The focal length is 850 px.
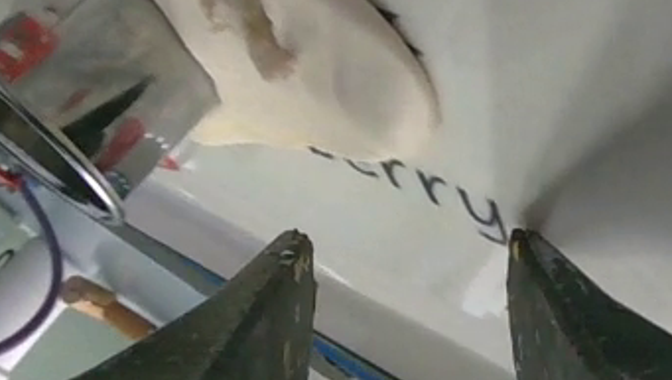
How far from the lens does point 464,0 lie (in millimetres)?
103

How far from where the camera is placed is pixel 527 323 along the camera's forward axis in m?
0.116

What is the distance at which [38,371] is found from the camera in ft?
3.123

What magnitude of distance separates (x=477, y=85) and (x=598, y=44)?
0.086 feet

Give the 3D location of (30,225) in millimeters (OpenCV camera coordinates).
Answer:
(-321, 36, 934)

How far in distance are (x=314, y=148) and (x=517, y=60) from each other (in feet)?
0.265

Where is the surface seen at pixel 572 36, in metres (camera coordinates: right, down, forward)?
(0.027, -0.018, 0.094)

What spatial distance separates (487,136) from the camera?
12.7cm

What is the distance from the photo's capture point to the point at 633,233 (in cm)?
12.1

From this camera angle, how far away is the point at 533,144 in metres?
0.120

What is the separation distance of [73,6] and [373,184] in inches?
2.62

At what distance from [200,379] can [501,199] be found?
7.3cm

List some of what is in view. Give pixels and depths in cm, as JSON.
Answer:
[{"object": "cutter", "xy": [34, 62], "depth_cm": 14.9}, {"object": "dough", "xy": [312, 52], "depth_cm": 13.0}]

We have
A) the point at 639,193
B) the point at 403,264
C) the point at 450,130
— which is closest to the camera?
the point at 639,193

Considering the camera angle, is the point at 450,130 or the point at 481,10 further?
the point at 450,130

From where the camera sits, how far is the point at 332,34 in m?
0.124

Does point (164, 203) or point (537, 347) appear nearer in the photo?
point (537, 347)

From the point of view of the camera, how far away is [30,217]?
91.6 centimetres
